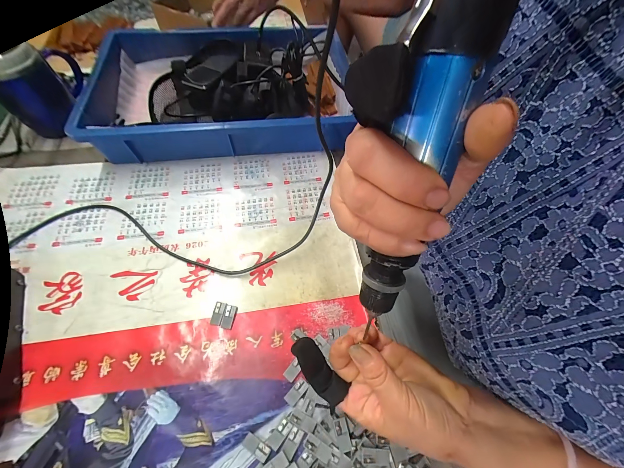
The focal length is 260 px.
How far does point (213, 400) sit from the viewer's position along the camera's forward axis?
0.288 metres

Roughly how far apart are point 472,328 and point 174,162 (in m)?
0.473

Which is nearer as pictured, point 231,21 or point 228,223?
point 228,223

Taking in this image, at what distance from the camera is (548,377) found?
0.179 metres

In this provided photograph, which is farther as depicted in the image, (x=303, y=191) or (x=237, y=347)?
(x=303, y=191)

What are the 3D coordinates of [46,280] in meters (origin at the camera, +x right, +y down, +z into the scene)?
(-0.342, 0.061, 0.339)

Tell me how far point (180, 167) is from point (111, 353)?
0.288 meters

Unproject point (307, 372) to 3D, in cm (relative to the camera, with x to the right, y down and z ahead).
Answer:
(-0.4, 11.9, 22.5)

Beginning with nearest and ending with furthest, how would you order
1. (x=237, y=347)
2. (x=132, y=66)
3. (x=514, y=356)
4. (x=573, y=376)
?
(x=573, y=376) < (x=514, y=356) < (x=237, y=347) < (x=132, y=66)

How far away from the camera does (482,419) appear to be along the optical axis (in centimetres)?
20.6

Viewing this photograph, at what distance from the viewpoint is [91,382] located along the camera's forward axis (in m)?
0.288

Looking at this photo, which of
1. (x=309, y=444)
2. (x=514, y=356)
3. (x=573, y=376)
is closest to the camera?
(x=573, y=376)

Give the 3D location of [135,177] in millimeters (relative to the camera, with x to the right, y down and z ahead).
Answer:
(-288, -92, 428)

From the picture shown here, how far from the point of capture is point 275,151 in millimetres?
456

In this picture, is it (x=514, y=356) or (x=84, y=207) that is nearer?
(x=514, y=356)

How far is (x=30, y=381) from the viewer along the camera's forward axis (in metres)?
0.286

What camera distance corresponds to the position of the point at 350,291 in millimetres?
350

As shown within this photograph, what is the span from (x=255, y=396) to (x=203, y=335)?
0.309ft

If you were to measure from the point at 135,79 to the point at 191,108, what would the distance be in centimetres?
16.9

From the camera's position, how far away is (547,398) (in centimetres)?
18.2

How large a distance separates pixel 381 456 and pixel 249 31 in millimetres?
711

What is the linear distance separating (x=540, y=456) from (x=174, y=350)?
357mm

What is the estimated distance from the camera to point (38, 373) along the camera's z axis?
29.0cm
